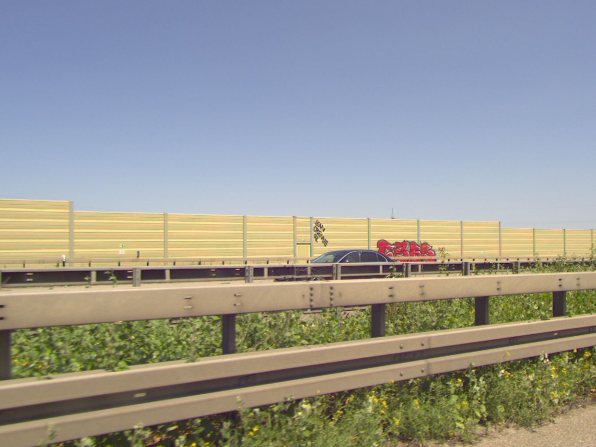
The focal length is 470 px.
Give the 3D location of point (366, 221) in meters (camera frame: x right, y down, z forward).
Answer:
(5.08, -0.15, 34.99)

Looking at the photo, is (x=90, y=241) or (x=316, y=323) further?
(x=90, y=241)

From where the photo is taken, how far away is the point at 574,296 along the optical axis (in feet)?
21.1

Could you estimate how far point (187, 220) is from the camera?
28034 mm

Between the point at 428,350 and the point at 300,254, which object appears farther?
the point at 300,254

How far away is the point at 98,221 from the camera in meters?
25.5

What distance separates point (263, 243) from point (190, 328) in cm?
2689

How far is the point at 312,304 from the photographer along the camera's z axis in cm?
339

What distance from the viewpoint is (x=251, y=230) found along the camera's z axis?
99.0 feet

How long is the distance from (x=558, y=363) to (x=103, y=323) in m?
3.97

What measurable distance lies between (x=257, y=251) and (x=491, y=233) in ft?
76.3

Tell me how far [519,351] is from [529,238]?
1789 inches

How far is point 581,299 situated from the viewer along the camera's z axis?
6825mm

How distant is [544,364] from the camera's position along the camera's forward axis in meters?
4.18

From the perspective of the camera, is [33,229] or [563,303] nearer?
[563,303]

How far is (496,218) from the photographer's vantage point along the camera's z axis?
140 ft

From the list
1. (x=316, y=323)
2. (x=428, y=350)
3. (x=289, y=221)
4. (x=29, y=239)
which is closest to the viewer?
(x=428, y=350)

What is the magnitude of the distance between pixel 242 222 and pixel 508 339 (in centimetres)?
2609

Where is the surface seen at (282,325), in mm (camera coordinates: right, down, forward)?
(-132, 863, 4110)

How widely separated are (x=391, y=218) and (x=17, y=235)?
24783 millimetres

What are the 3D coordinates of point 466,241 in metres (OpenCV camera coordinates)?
(14.42, 1.46, 40.53)

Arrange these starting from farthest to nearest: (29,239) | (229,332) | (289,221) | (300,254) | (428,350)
(289,221)
(300,254)
(29,239)
(229,332)
(428,350)

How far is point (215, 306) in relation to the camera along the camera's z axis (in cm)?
301
